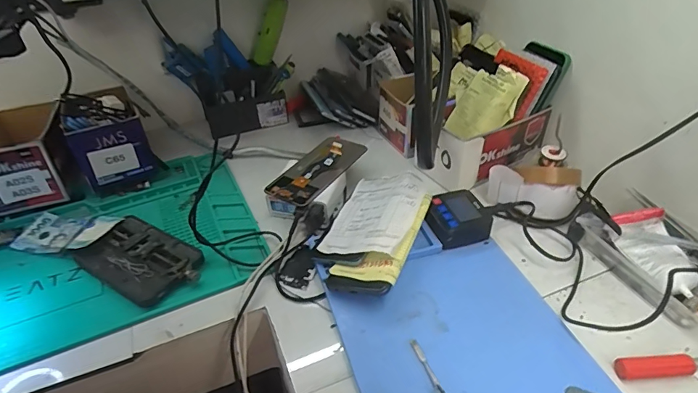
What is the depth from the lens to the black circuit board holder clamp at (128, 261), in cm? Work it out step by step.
Opposite edges: (69, 252), (203, 262)
Real size across the view ≈ 16.4 cm
Apparent size = sqrt((203 - 69)^2 + (262 - 252)^2) = 134 px
Focal length ≈ 430 px
Depth = focal length * real size / apparent size = 430 * 16.4 / 134 = 52.6 cm
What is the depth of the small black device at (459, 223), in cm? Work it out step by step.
Opposite edges: (425, 219), (493, 219)
Real size across the view ≈ 8.7 cm
Apparent size = 493 - 425 = 68 px
Depth = focal length * real size / apparent size = 430 * 8.7 / 68 = 55.0 cm
